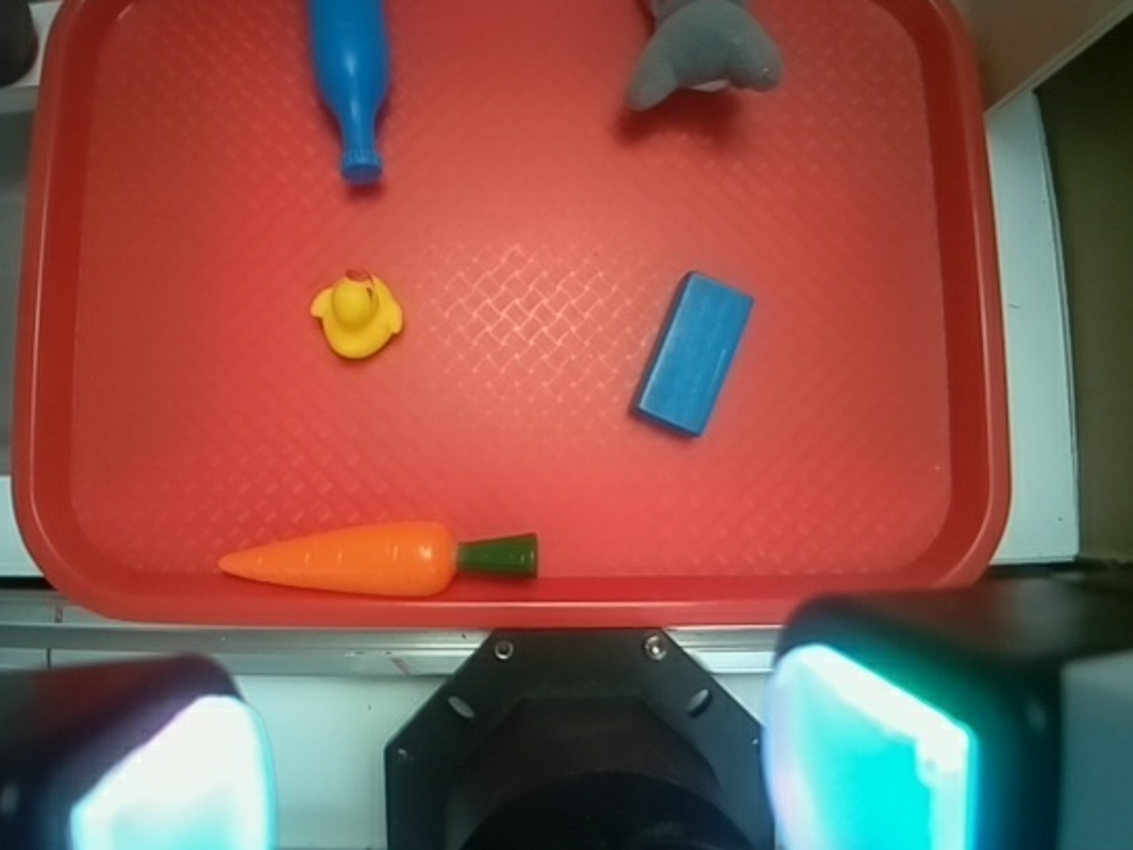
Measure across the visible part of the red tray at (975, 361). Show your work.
True size ≈ 41.1 cm
Edges: (21, 287), (998, 287)
Apparent size = 998 − 21 = 977 px
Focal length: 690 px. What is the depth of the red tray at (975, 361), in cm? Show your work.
Depth = focal length × true size / apparent size = 690 × 41.1 / 977 = 29.0 cm
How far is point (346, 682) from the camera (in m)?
0.28
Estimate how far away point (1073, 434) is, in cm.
29.7
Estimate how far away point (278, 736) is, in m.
0.28
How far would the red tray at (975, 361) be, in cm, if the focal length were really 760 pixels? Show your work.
Depth = focal length × true size / apparent size = 760 × 41.1 / 977 = 32.0 cm
